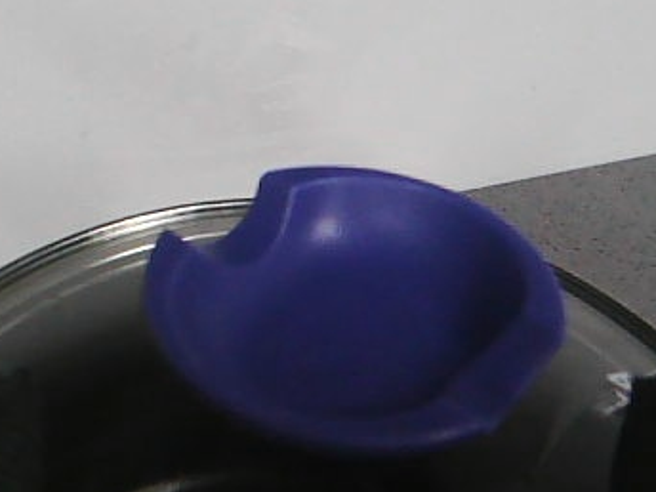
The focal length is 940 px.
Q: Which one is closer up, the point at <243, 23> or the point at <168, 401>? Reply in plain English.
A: The point at <168, 401>.
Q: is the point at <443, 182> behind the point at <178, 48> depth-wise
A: Yes
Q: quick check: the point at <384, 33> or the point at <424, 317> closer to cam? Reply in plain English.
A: The point at <424, 317>, I think.
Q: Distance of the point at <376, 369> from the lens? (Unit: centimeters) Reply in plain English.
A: The point at <376, 369> sits about 13.8 cm away.
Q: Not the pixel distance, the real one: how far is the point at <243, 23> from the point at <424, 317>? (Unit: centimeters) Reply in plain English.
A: Just about 28.2 cm.
